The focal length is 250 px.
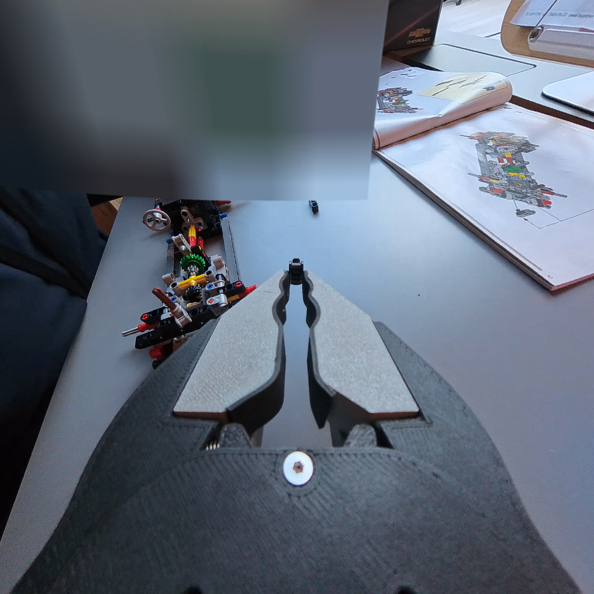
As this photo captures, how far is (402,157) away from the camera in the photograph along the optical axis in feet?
1.012

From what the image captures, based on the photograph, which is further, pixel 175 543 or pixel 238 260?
pixel 238 260

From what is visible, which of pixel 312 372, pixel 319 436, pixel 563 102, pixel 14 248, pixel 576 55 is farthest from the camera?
pixel 563 102

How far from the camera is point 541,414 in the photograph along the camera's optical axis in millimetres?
138

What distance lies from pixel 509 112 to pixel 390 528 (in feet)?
1.542

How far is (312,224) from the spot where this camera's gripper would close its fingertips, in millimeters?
138

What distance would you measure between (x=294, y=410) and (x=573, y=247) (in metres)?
0.243

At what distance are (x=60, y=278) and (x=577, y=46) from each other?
0.558m

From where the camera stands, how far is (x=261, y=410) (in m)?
0.069

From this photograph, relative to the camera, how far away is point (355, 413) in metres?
0.065

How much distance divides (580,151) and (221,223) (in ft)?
1.245

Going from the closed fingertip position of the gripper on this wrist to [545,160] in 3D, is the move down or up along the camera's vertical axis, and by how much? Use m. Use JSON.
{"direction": "up", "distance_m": 0.126}

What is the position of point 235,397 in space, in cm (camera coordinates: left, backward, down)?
(1.7, -6.8, 2.7)

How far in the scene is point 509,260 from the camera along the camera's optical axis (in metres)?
0.200

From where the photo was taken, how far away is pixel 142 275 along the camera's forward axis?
0.275 metres

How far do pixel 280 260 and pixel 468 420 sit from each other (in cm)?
20.7

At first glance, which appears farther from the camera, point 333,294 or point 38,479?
point 38,479

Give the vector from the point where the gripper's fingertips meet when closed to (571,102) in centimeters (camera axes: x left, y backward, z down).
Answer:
(-34.5, -16.0, -23.0)

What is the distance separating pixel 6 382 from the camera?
0.188 meters

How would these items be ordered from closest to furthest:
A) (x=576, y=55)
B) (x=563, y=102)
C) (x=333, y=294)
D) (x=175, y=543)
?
1. (x=175, y=543)
2. (x=333, y=294)
3. (x=576, y=55)
4. (x=563, y=102)

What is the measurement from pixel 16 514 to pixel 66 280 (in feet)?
0.623

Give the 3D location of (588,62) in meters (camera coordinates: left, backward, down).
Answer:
(-0.288, -0.246, -0.231)

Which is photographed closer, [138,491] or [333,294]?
[138,491]

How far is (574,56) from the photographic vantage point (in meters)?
0.251

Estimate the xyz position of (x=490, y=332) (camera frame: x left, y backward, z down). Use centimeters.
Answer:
(-13.1, -16.9, 2.4)

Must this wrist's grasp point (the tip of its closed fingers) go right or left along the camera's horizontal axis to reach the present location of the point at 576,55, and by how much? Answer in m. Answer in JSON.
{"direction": "right", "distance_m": 0.280}

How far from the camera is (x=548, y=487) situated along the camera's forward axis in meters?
0.121
